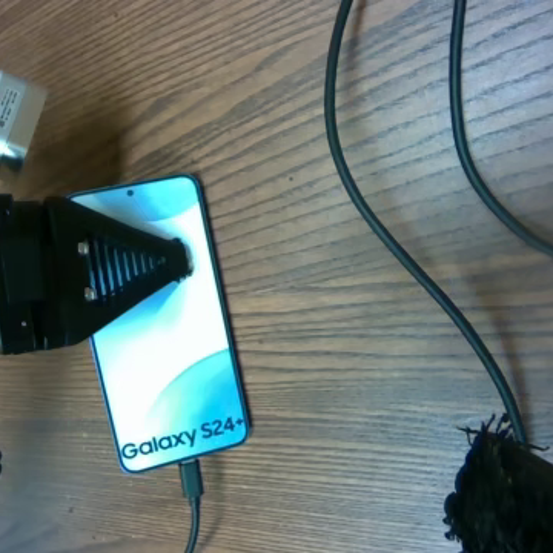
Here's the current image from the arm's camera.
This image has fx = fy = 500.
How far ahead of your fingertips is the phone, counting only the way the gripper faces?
168 millimeters.
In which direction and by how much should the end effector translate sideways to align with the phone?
Left by 36 millimeters.
